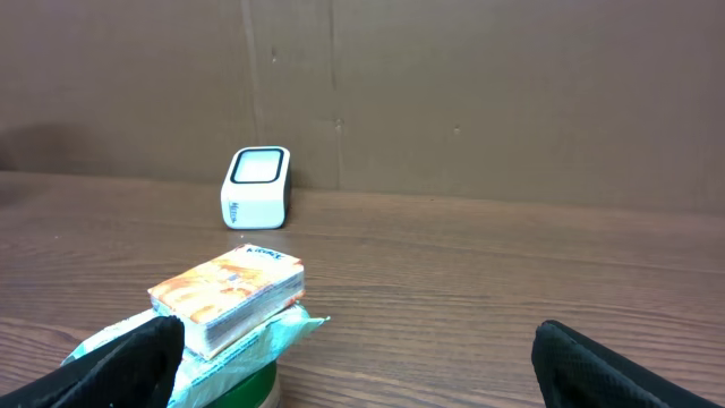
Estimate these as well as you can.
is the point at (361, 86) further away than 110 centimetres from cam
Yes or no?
no

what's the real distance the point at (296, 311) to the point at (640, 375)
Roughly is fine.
19 centimetres

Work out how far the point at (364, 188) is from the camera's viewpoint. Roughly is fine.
65 centimetres

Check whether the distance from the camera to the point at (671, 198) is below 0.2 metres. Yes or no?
no

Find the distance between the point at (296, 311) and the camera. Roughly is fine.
22 centimetres

